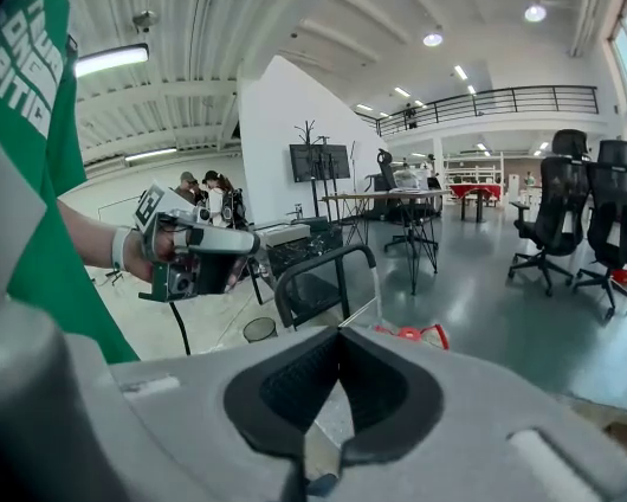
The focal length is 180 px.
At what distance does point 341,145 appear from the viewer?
3.409 meters

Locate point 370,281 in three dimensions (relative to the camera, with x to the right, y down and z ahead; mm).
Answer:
(498, 271, 1509)

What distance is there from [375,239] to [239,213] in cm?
197.8

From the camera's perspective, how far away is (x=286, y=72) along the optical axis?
7.859ft

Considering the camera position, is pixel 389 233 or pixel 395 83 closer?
pixel 389 233

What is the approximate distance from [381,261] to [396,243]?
1.429ft

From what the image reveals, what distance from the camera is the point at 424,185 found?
2.848 m

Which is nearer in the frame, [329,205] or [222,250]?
[222,250]

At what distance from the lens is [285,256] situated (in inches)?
38.21

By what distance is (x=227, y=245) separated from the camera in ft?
0.674

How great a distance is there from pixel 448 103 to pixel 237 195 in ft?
22.790

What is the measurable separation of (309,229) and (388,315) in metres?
0.745

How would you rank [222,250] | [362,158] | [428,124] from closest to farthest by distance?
[222,250] → [362,158] → [428,124]

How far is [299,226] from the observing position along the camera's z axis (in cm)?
103.6

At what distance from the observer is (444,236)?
7.207 feet

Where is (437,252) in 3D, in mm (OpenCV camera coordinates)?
(1397, 40, 1747)

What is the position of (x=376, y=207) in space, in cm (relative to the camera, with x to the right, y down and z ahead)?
(140.3, -96.1, 373.8)

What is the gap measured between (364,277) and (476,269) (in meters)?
1.076

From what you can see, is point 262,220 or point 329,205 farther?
point 329,205

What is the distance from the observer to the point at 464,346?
2.236 ft

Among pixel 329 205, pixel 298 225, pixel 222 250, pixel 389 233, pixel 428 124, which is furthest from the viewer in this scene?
pixel 428 124

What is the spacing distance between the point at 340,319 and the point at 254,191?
1748 mm

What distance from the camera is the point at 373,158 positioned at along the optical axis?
400.2 centimetres
